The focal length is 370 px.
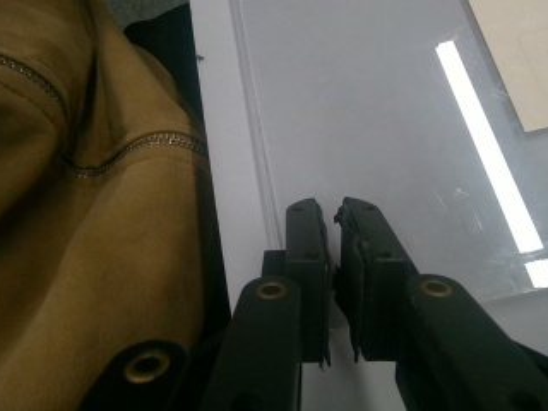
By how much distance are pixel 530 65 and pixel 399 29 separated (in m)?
0.054

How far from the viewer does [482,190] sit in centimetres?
12.0

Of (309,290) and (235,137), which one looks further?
(235,137)

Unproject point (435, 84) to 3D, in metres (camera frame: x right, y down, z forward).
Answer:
(0.064, -0.047, 0.142)

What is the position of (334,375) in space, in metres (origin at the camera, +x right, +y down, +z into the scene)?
(0.018, 0.050, 0.107)

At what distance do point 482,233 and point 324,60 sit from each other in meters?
0.096

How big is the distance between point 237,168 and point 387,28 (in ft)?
0.296

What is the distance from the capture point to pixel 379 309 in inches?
3.08

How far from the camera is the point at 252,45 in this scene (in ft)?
0.555

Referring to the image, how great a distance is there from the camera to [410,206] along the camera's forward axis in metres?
0.126

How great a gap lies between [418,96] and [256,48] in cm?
7.5

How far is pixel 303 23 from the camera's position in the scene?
16.7 cm

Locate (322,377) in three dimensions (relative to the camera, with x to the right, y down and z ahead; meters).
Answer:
(0.014, 0.050, 0.108)

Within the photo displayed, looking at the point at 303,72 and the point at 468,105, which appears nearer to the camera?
the point at 468,105

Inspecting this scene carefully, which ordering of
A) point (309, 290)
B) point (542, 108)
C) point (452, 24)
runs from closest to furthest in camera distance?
point (309, 290) < point (542, 108) < point (452, 24)

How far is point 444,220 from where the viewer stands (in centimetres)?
12.0

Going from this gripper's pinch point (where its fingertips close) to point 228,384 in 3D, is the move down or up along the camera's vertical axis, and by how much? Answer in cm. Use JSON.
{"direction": "down", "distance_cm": 1.8}

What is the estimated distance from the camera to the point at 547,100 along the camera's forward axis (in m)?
0.124

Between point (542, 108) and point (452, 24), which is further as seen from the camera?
point (452, 24)

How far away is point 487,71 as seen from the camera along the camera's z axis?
13.7 cm

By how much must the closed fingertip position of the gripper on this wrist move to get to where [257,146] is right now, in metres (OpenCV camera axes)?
(-0.022, -0.030, 0.040)

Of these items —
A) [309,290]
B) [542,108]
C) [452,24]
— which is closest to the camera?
[309,290]

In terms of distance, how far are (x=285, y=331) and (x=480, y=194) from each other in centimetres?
9.3

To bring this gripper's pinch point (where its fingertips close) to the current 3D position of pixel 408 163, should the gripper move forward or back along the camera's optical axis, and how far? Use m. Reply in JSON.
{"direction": "forward", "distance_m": 0.021}

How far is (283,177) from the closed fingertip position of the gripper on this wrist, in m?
0.040

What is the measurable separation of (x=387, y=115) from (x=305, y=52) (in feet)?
0.160

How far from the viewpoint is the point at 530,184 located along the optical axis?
4.56 inches
